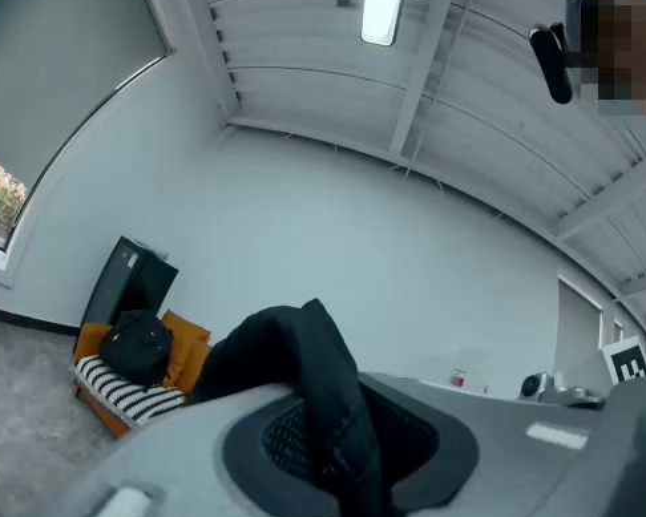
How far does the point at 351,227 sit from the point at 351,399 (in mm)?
1621

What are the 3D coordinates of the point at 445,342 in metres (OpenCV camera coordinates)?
(0.903, 0.613, 1.239)

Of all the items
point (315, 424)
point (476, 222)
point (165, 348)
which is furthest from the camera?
point (476, 222)

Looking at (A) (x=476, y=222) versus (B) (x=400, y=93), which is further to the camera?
(A) (x=476, y=222)

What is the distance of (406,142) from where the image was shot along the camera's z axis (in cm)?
162.1

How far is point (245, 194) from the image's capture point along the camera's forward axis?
71.63 inches

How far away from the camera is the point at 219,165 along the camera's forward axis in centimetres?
199.7

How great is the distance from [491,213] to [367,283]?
160.4 centimetres

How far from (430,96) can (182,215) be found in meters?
2.372

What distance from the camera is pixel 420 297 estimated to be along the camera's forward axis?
4.562ft

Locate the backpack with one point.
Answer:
[136, 347]

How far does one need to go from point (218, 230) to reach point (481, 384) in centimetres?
230.2

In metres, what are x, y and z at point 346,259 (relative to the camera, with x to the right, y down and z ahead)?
(0.178, 0.009, 1.535)

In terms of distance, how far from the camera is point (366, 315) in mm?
1358

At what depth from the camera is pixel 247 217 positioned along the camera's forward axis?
67.64 inches

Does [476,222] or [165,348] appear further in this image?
[476,222]

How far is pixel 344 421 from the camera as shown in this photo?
6.6cm

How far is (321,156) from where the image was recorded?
1.991m
